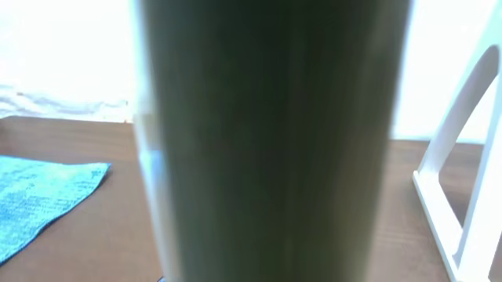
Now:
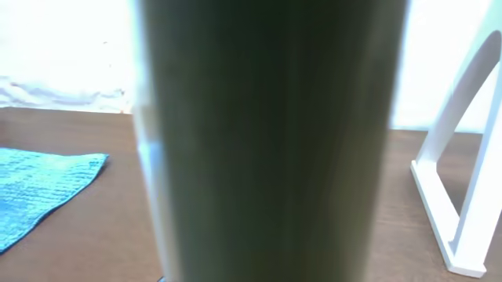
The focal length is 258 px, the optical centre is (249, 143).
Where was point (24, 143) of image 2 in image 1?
[28, 152]
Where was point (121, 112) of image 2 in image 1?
[125, 121]
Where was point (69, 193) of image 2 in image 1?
[71, 203]
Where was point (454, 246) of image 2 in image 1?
[458, 259]
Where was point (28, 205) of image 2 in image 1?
[30, 215]
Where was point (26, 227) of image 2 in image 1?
[27, 237]
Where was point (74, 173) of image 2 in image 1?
[76, 182]
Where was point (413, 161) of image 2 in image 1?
[415, 172]
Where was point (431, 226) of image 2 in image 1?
[434, 238]
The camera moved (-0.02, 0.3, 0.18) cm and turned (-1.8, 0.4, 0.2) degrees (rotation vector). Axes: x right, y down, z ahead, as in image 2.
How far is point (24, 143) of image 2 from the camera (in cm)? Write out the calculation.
Same point in image 1: (28, 152)
Lens distortion: small
With the camera's turn undone = (28, 152) rotated by (1.8, -0.4, -0.2) degrees = (25, 145)
Shift in y = 145 - 143 = 2 px, too small to triangulate
Depth by eye ≈ 49.9 cm
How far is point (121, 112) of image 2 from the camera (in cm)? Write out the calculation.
Same point in image 1: (125, 121)
Lens distortion: small
With the camera's turn undone = (125, 121) rotated by (1.8, -0.4, -0.2) degrees = (122, 113)
Shift in x = 122 - 121 = 1 px, too small to triangulate
Depth by eye ≈ 61.0 cm
